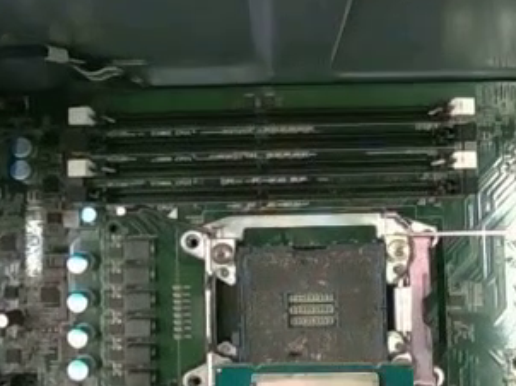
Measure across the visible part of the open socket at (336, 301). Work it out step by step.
Physical size: about 8.6 cm
Edges: (205, 308), (424, 298)
Apparent size = sqrt((424 - 205)^2 + (308 - 298)^2) = 219 px
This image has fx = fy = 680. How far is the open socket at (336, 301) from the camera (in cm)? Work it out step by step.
Distance from the camera = focal length * physical size / apparent size = 680 * 8.6 / 219 = 26.7 cm
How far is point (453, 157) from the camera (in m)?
0.261
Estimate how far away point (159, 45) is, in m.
0.227
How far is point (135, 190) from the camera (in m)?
0.276
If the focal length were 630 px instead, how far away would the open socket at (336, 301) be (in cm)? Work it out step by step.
Distance from the camera = focal length * physical size / apparent size = 630 * 8.6 / 219 = 24.7 cm
